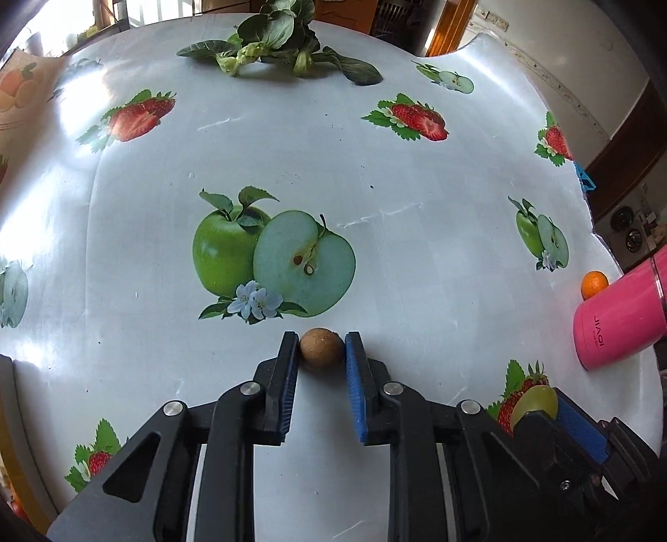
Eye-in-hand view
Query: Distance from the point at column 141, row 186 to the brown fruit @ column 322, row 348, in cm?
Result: Straight line: 15.0 cm.
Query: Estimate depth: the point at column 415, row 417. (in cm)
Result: The camera is 6.4 cm from the point at column 415, row 417.
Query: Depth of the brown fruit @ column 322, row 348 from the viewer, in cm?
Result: About 11.1 cm.
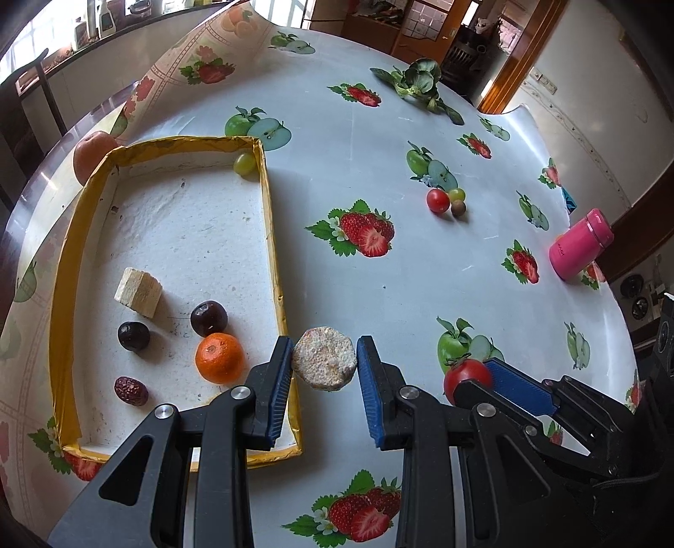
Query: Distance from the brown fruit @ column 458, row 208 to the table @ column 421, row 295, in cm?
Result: Straight line: 14.6 cm.
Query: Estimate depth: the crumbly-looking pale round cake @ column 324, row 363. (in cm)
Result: The camera is 11.2 cm from the crumbly-looking pale round cake @ column 324, row 363.
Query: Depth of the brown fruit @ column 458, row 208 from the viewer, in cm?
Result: About 29.9 cm.
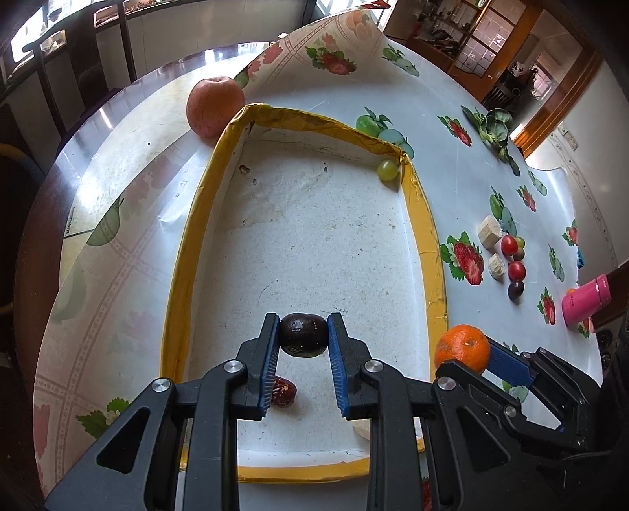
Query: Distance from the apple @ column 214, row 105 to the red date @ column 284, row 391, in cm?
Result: Straight line: 25.9 cm.
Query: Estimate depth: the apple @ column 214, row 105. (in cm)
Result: The camera is 19.9 cm from the apple @ column 214, row 105.
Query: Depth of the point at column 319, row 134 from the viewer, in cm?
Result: About 23.5 cm.
